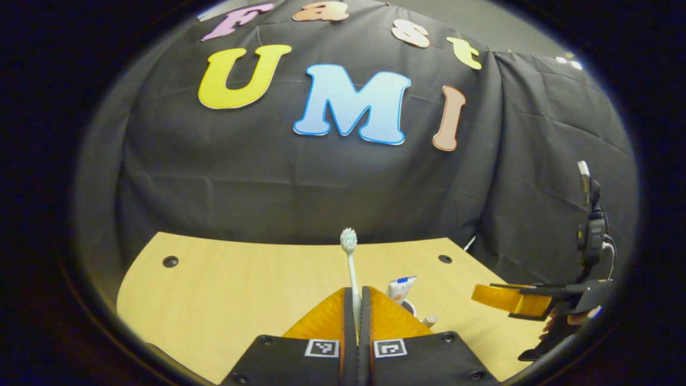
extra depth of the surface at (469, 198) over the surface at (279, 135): 9.1 in
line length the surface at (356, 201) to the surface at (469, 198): 25.6 in
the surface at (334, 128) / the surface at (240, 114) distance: 14.8 in
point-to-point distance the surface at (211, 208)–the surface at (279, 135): 17.1 in
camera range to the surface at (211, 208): 25.3 in
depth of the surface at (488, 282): 20.2 in
